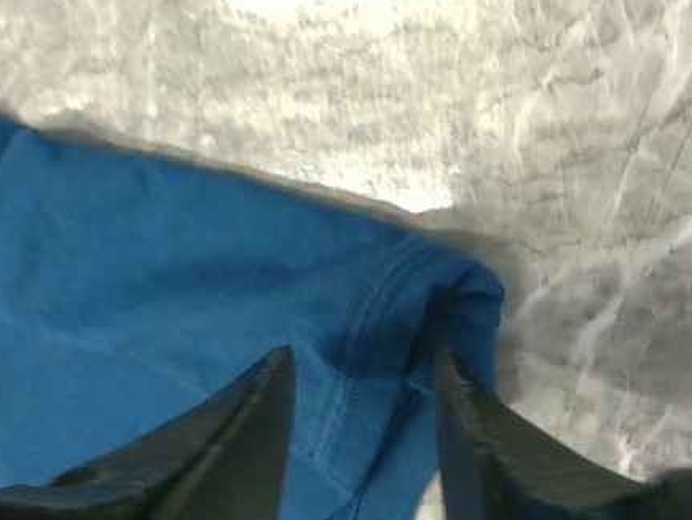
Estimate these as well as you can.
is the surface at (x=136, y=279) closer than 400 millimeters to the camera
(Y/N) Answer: Y
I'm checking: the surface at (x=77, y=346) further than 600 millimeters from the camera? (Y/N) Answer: N
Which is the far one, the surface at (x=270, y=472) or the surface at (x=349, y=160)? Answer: the surface at (x=349, y=160)
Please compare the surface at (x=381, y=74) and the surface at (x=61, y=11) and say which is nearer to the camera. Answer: the surface at (x=381, y=74)
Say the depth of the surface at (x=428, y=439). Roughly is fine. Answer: 174 millimeters
